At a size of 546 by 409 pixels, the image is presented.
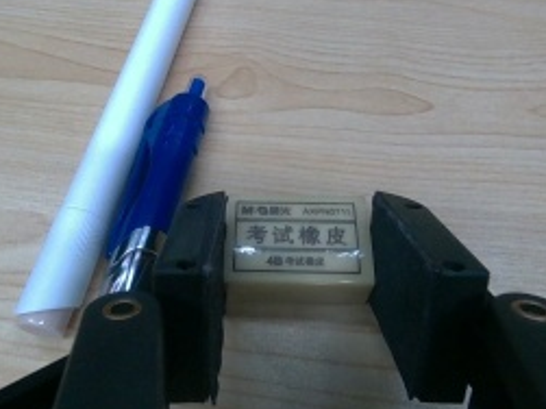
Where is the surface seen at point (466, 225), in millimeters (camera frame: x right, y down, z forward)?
(49, 5, 121)

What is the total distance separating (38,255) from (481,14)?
16.0cm

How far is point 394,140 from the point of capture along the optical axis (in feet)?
0.446

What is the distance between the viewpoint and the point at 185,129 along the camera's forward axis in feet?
0.412

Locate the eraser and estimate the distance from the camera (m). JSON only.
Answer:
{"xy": [296, 249], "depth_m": 0.091}

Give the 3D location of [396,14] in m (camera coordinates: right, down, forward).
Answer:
(0.043, -0.066, 0.166)

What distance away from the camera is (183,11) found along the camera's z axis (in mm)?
155

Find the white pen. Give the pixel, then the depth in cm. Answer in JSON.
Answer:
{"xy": [118, 138], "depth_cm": 12.3}

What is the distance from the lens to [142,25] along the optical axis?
0.150 metres

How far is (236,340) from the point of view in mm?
102

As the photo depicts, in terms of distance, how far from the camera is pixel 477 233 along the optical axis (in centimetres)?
12.0

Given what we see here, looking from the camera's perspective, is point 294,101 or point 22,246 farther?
point 294,101

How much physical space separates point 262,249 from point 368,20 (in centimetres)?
10.9

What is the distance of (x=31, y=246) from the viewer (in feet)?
0.384

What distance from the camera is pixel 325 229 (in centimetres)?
9.4

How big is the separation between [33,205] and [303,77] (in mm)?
88

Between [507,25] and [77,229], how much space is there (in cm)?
15.2

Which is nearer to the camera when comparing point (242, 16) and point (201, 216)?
point (201, 216)

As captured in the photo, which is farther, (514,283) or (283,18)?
(283,18)
